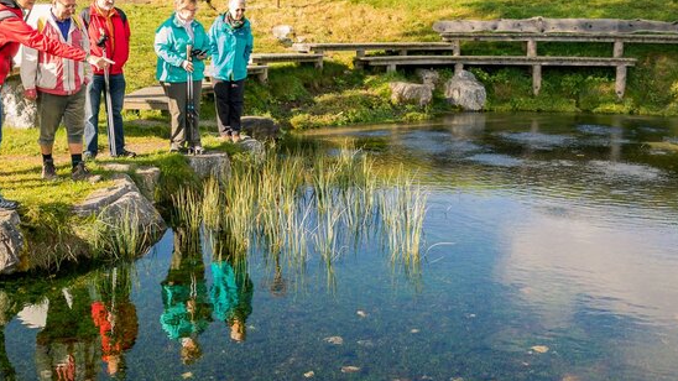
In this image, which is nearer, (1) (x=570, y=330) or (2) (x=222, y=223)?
(1) (x=570, y=330)

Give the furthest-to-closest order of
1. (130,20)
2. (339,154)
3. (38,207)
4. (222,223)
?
(130,20), (339,154), (222,223), (38,207)

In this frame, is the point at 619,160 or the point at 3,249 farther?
the point at 619,160

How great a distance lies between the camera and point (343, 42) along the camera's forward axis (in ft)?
77.4

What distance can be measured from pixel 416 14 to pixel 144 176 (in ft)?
67.5

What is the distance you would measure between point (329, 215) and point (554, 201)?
351 centimetres

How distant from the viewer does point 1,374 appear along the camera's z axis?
5.65 m

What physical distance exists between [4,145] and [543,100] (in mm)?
15046

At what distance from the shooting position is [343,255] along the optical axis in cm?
877

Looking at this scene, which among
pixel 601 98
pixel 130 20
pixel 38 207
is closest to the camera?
pixel 38 207

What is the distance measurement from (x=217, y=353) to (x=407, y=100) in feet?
49.0

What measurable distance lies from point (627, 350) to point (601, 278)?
168 centimetres

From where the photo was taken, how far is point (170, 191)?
10.3m

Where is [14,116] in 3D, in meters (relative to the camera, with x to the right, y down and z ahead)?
(-5.85, -1.32, 12.91)

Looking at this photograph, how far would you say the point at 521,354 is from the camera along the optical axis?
6226 mm

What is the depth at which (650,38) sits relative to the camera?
22.1 m

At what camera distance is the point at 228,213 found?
9.59 meters

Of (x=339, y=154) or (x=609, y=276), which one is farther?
(x=339, y=154)

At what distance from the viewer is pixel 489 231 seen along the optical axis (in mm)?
9540

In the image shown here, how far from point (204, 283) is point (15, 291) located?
6.21 ft

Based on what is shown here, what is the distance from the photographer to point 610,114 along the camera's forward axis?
20.3 m

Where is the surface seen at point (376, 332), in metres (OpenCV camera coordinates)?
(0.32, 1.23, 6.61)

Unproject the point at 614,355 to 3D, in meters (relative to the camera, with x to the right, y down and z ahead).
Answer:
(2.21, 1.33, 6.26)
